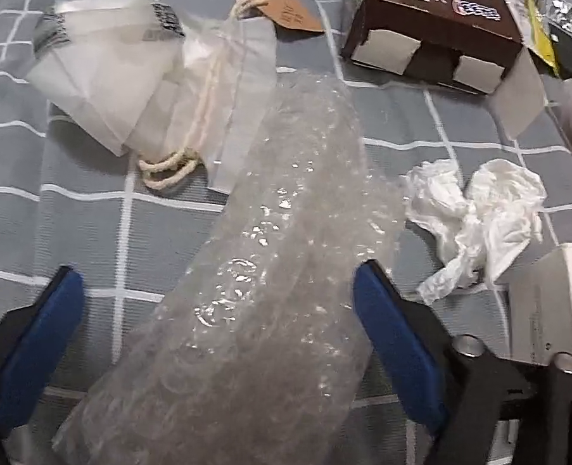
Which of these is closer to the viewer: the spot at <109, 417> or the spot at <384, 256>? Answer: The spot at <109, 417>.
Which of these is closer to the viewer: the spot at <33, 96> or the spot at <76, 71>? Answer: The spot at <76, 71>.
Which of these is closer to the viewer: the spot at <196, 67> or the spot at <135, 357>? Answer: The spot at <135, 357>.
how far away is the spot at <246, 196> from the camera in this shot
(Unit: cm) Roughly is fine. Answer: About 12 cm.
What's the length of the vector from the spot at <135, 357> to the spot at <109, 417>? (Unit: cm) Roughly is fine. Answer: About 2 cm.
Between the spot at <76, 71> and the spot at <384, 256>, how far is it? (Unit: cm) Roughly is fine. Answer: About 12 cm.
